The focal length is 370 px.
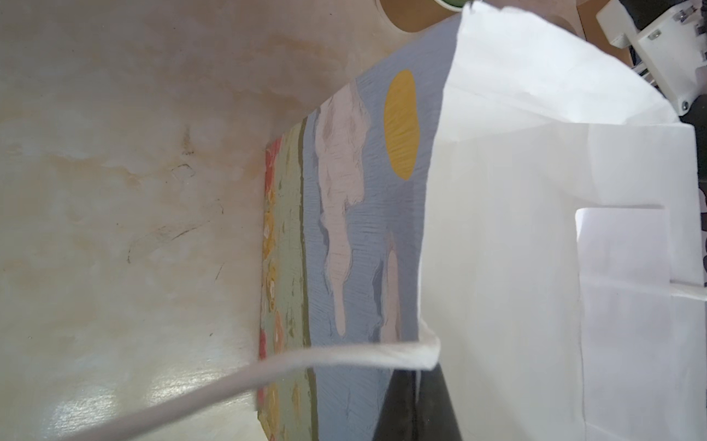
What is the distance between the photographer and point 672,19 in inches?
8.05

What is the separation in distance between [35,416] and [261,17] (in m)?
0.308

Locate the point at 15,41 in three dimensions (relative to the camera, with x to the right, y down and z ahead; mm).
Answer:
(-217, -111, 267)

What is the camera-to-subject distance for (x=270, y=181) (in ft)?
0.995

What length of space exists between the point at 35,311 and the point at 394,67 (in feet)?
0.960

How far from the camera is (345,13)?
0.348 m

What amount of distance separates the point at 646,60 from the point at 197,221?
352 millimetres

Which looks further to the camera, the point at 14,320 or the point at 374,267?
the point at 14,320

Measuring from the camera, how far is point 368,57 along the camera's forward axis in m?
0.360

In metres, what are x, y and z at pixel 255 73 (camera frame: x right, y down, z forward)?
(-0.081, -0.120, 0.322)

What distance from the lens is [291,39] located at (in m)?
0.331

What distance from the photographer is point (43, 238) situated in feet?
0.921

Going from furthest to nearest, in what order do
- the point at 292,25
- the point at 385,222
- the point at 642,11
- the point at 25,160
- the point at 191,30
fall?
the point at 292,25 → the point at 191,30 → the point at 25,160 → the point at 642,11 → the point at 385,222

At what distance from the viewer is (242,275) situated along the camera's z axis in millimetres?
328

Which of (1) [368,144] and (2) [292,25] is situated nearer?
(1) [368,144]

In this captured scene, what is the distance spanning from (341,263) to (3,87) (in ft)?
0.880

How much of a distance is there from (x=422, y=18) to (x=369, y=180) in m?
0.273

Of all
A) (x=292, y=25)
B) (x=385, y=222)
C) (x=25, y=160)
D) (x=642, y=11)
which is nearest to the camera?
(x=385, y=222)

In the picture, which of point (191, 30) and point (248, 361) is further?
point (248, 361)

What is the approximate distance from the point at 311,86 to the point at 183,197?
138mm

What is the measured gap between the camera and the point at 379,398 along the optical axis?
0.098 metres

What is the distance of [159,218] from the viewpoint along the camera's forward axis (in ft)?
0.997

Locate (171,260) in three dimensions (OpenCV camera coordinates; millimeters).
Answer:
(-134, 25, 308)
